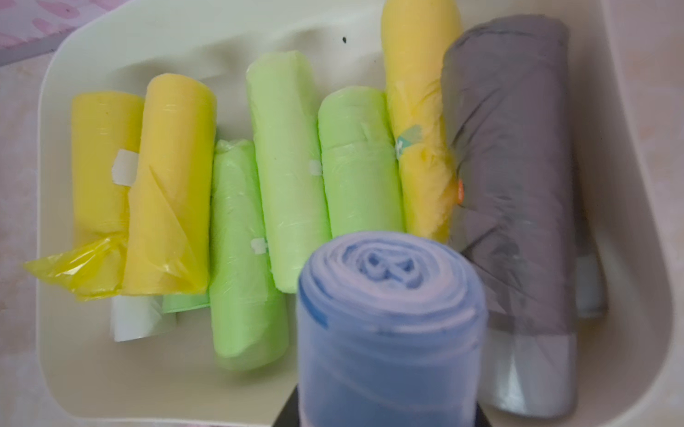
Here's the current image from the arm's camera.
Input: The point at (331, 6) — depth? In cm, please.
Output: 22.3 cm
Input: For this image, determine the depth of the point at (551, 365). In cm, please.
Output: 11.2 cm
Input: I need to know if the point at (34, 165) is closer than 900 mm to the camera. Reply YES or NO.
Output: YES
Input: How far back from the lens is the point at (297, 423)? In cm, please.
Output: 7.2 cm
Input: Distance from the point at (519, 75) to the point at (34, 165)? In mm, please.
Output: 525 mm
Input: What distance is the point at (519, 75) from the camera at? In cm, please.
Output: 11.9 cm
